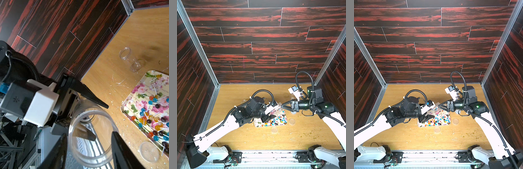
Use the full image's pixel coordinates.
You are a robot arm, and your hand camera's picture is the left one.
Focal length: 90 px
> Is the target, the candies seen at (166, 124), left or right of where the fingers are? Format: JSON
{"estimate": "right"}
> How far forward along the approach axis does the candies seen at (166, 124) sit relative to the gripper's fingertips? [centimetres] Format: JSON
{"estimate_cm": 15.5}
